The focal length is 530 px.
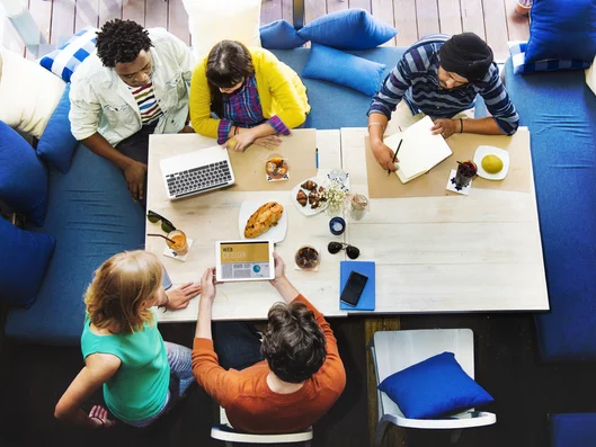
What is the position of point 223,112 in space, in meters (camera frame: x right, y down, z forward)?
(-0.34, -0.51, 2.41)

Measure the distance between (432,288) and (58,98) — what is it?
2.04 meters

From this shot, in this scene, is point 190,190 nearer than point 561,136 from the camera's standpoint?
Yes

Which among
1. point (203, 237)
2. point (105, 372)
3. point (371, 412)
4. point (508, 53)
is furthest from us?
point (508, 53)

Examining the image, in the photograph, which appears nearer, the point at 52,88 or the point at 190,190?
the point at 190,190

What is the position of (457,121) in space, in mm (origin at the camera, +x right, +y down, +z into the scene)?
(669, -429, 2185)

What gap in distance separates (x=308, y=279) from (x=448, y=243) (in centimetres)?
57

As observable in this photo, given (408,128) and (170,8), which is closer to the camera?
(408,128)

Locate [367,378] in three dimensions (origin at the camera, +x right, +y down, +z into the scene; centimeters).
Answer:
(35, 77, 261)

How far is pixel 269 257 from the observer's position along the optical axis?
6.59 ft

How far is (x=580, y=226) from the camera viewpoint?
7.98 ft

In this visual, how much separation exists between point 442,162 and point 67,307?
1771mm

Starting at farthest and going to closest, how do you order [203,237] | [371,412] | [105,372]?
[371,412], [203,237], [105,372]

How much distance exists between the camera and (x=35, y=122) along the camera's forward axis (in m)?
2.57

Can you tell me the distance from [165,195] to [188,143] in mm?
251

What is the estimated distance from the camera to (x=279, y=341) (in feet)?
5.29

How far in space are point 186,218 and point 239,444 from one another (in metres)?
0.96

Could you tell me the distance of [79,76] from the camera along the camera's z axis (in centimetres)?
225

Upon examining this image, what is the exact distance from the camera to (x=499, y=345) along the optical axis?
8.71ft

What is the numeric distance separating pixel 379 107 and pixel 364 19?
2.09ft

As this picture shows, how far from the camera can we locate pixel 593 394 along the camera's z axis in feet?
8.46

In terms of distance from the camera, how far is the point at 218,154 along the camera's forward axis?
7.22 feet

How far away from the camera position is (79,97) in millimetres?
2285
